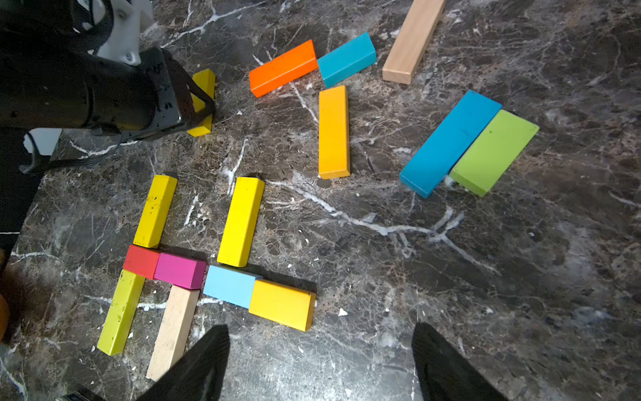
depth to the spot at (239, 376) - 219 mm
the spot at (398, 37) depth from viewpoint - 230 mm
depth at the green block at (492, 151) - 178 mm
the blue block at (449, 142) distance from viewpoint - 191 mm
